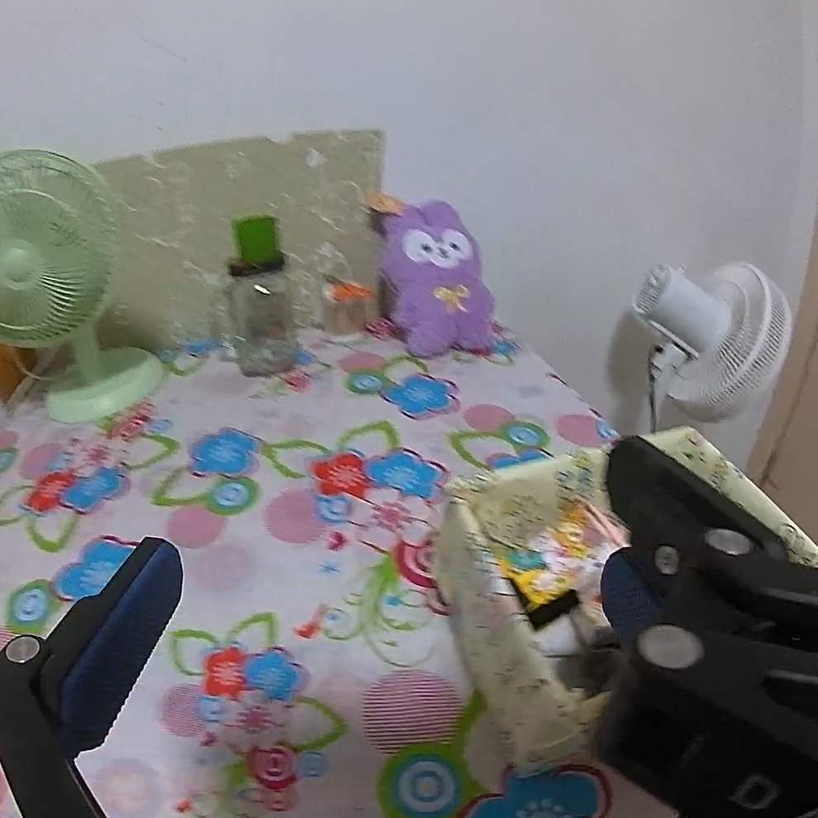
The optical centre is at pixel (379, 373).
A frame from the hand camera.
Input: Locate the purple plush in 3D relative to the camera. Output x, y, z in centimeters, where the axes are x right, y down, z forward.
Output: (5.5, -18.6, 63.9)
